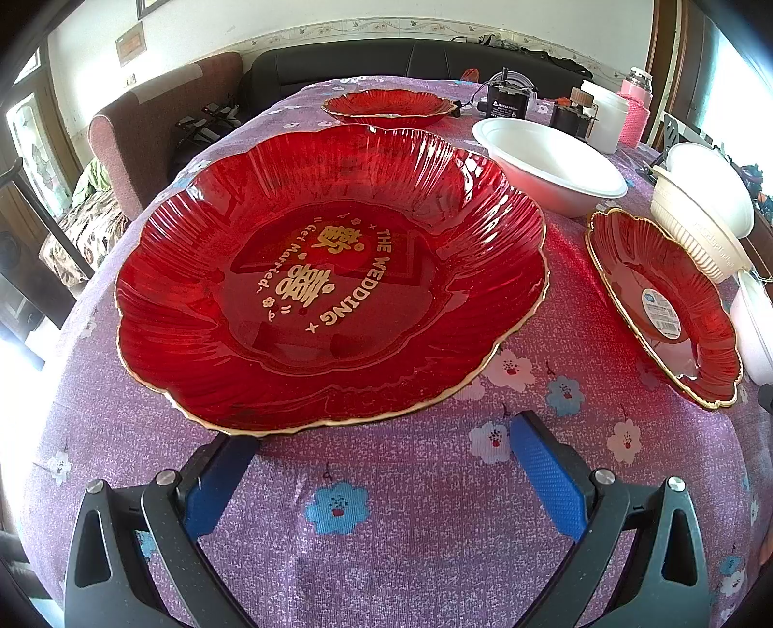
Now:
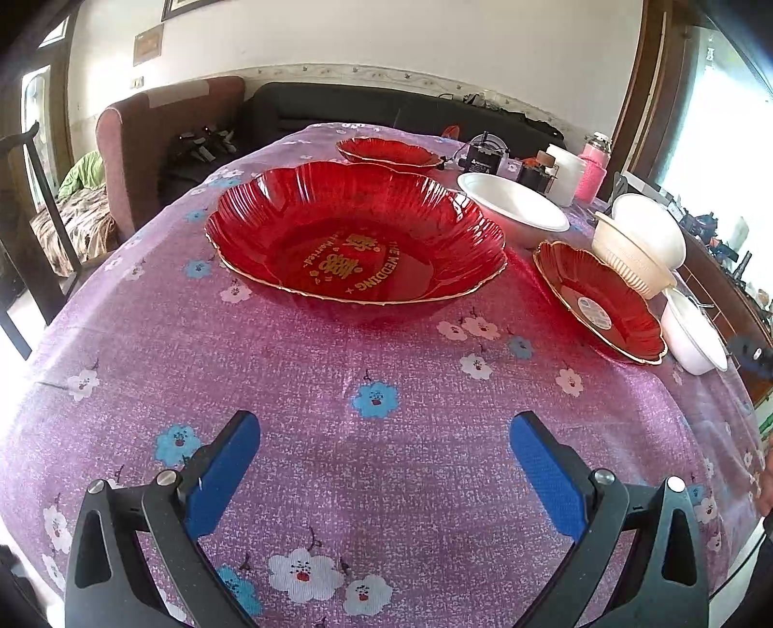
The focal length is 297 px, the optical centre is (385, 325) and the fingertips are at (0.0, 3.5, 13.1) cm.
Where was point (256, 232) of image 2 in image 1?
[189, 256]
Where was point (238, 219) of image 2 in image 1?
[165, 244]
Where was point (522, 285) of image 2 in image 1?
[570, 280]
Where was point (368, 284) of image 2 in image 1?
[340, 313]
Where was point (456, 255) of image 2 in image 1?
[471, 251]
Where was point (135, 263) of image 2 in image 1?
[89, 313]
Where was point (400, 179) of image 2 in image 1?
[391, 141]
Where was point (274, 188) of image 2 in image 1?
[213, 188]
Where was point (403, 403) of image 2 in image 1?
[375, 512]
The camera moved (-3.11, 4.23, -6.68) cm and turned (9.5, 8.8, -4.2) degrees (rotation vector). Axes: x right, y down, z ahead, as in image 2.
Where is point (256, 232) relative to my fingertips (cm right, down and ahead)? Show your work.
In image 1: (189, 256)
Lens distortion: too large to triangulate
Depth by eye ≈ 19.2 cm
Right of the camera ≈ -9.3 cm
Down from the camera ≈ -6.7 cm
Offset = (right, down, depth) - fingertips = (-9.3, -6.7, 19.2) - (0.0, 3.5, 13.1) = (-9.3, -10.2, 6.1) cm
Is that point where the fingertips would close? no
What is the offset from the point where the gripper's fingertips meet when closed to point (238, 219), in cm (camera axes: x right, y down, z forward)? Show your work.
In image 1: (165, 244)
Lens distortion: too large to triangulate
Depth by eye ≈ 17.7 cm
Right of the camera ≈ -10.1 cm
Down from the camera ≈ -7.3 cm
Offset = (right, down, depth) - fingertips = (-10.1, -7.3, 17.7) - (0.0, 3.5, 13.1) = (-10.1, -10.8, 4.6) cm
Is that point where the fingertips would close? no
